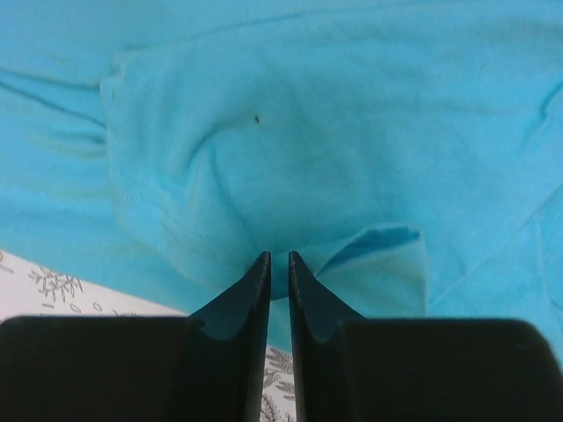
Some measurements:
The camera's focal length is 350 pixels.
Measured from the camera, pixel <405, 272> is 0.149m away.
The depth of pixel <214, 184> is 0.149m.
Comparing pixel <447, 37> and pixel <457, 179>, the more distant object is pixel <457, 179>.
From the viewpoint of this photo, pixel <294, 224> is 0.154m away.
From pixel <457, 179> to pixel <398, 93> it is 0.043m.
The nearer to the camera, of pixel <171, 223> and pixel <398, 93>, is pixel <398, 93>.
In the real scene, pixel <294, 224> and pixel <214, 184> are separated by 0.039m, point to point.
